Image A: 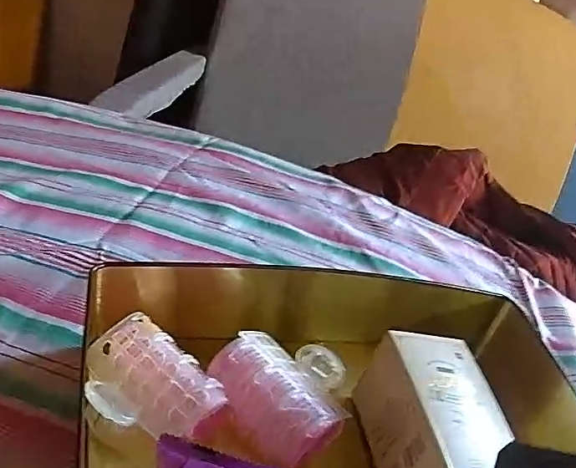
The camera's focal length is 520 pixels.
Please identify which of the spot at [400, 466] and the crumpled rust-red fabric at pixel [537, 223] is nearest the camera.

spot at [400, 466]

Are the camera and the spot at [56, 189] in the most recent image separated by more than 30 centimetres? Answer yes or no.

Yes.

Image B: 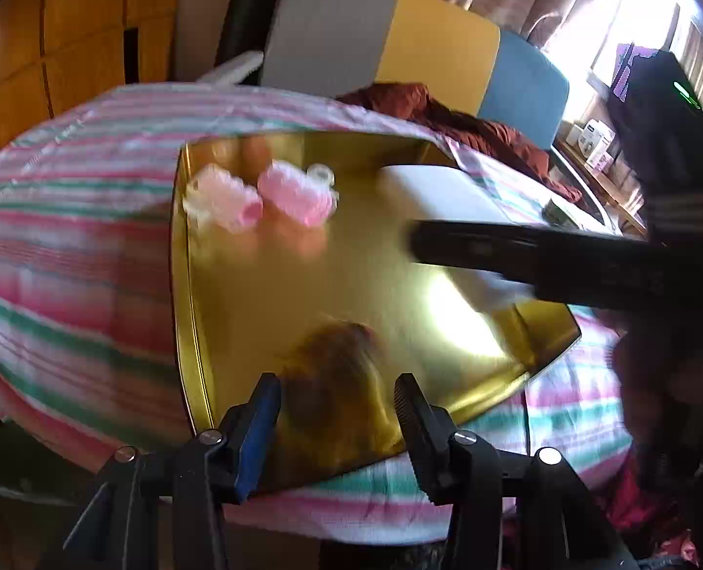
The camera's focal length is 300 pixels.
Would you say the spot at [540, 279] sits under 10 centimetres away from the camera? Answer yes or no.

Yes.

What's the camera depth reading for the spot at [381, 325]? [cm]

21.5

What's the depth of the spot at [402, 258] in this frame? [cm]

26.1

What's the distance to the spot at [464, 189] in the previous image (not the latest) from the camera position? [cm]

64.1

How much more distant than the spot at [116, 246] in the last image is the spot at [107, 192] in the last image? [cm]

3.5

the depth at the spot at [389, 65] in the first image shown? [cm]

96.6

